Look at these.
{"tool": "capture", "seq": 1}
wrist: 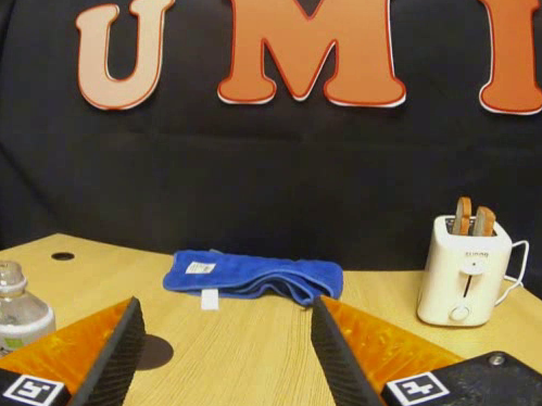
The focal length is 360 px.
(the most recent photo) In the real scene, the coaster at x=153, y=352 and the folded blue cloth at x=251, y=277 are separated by 9.9 inches, point to point.
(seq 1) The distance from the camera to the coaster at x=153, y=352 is 16.0 inches.
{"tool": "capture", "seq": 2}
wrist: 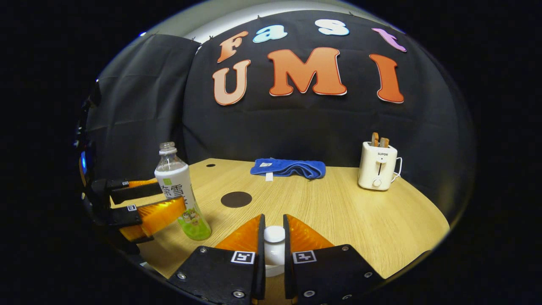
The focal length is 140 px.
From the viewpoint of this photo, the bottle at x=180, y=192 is 6.5 inches away.
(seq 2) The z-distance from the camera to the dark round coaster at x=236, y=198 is 14.8 inches.
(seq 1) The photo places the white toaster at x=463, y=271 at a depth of 16.5 inches.
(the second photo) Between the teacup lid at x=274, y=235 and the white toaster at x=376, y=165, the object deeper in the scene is the white toaster.
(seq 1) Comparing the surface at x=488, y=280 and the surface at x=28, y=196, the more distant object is the surface at x=28, y=196.
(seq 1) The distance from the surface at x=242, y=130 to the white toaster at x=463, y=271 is 19.0 inches.
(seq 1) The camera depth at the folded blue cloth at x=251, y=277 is 24.2 inches.
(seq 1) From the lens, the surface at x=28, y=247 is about 27.7 inches away.
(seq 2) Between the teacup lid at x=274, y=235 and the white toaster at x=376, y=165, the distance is 15.5 inches.
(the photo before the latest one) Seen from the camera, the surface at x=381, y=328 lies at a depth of 5.0 inches.
